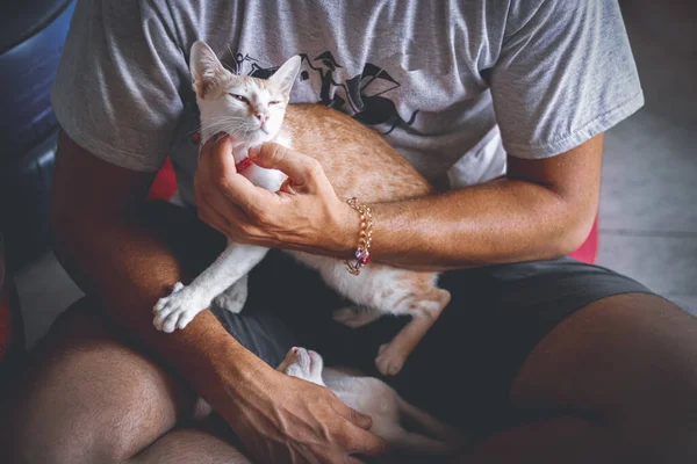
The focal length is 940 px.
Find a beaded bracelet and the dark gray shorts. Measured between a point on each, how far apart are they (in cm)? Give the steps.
Beaded bracelet: pixel (361, 237), depth ~ 97.5 cm
Dark gray shorts: pixel (447, 349), depth ~ 104.3 cm
Difference across the image ~ 15.9 cm
Depth difference = 104.3 - 97.5 = 6.8 cm
Straight-line distance = sqrt(difference across the image**2 + depth difference**2) = sqrt(15.9**2 + 6.8**2) = 17.3 cm
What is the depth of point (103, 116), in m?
0.953
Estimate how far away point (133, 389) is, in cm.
93.6
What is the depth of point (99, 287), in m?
0.998
